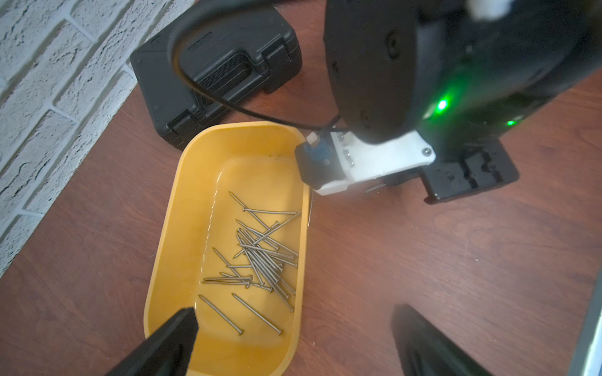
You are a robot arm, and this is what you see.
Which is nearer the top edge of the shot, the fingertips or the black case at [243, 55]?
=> the black case at [243, 55]
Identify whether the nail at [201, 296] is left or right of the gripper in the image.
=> left
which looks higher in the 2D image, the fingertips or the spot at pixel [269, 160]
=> the spot at pixel [269, 160]
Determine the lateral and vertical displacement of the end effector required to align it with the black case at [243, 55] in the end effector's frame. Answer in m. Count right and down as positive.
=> -0.073, -0.117
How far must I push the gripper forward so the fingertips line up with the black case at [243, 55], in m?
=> 0.283
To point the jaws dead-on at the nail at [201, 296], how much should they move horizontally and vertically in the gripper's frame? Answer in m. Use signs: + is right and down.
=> -0.122, 0.148
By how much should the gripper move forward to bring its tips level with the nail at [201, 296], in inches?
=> 5.0
